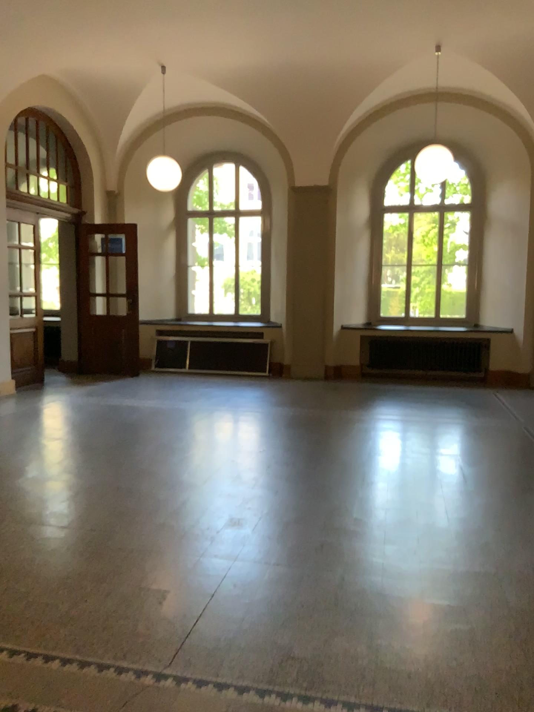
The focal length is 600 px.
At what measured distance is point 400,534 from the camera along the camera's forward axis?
3.69 metres

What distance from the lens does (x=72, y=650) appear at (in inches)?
96.9

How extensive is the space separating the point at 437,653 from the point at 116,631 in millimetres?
1361

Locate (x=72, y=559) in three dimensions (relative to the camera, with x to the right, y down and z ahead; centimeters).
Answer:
(-107, 116, 329)

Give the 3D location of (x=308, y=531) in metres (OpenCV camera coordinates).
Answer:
(0.27, 1.14, 3.71)

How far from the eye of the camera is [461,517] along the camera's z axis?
3.96 m

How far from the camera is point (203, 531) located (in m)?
3.70

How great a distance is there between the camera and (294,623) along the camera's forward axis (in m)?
2.67

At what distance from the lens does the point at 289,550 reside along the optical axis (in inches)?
135

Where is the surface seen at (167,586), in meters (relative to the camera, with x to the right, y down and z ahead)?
(-0.50, 1.20, 2.99)

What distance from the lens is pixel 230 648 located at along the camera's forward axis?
97.3 inches

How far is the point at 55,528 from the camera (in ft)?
12.1

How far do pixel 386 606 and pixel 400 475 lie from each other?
2.09 m

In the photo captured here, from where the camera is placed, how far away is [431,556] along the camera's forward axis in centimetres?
339

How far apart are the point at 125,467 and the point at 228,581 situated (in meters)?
2.18
